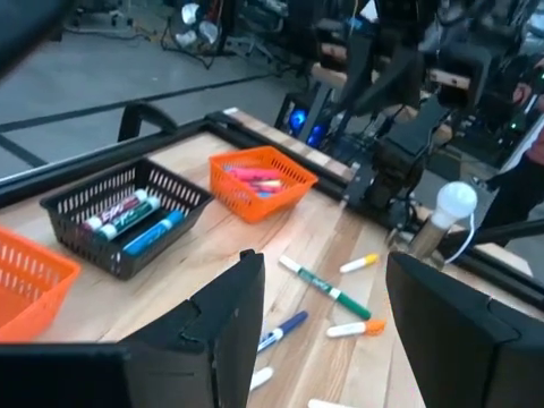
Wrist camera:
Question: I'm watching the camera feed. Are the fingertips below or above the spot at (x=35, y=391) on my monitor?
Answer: In the image, the fingertips are above the spot at (x=35, y=391).

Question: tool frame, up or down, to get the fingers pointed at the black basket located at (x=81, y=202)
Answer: In the gripper frame, the vertical direction toward the black basket located at (x=81, y=202) is down.

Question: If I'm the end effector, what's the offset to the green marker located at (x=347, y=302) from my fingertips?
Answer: The move is 5.3 cm right, 21.4 cm down and 29.7 cm forward.

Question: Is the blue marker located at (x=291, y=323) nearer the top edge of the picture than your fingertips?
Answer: No.

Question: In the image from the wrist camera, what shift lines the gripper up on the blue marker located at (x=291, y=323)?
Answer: 1.6 cm left and 19.8 cm down should do it.

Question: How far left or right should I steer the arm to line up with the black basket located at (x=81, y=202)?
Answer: Approximately 24.1 cm left.

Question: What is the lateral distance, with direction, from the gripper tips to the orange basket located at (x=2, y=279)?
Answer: Maybe 26.1 cm left.

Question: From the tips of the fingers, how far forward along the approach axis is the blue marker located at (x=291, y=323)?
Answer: Estimated 23.3 cm.

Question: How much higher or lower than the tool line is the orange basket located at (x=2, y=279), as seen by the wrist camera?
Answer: Just 10.8 cm down.

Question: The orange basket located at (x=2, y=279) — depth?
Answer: 31.0 cm from the camera.

